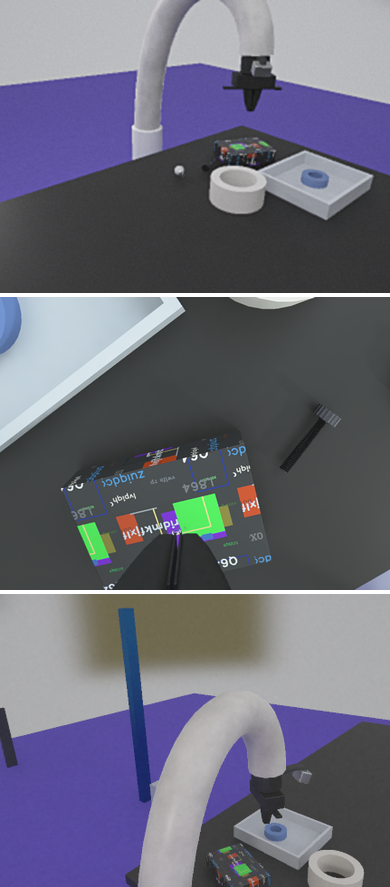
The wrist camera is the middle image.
Work out how far the gripper fingertips are from the bolt.
~6.2in
Which way should I jog the tool to line it up with the box, left or right?
Left
